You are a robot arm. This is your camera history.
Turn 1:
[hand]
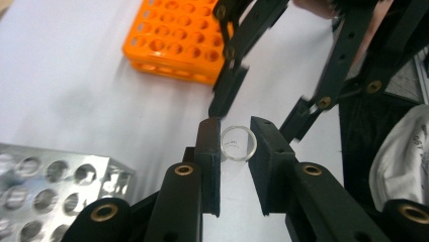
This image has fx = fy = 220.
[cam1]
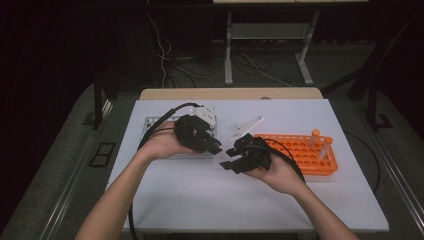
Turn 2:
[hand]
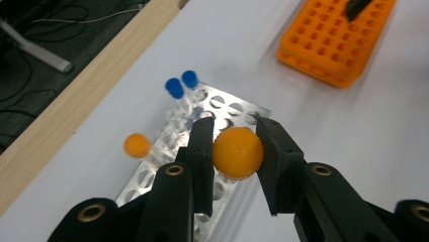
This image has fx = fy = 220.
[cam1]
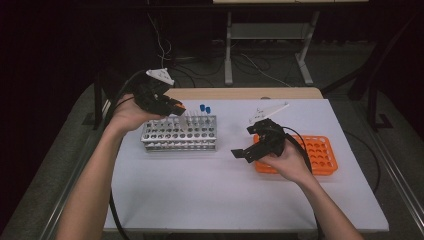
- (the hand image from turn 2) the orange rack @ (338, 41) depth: 12.9 inches
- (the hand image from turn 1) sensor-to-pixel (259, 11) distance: 4.5 inches
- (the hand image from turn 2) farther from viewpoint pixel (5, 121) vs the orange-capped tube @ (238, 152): pixel (5, 121)
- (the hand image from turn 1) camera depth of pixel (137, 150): 10.4 inches
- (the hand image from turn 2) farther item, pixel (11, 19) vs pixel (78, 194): pixel (11, 19)
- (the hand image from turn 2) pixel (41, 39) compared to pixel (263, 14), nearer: pixel (263, 14)
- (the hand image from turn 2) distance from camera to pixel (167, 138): 9.5 inches
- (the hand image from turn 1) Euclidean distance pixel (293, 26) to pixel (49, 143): 14.9 inches
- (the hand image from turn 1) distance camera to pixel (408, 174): 12.5 inches
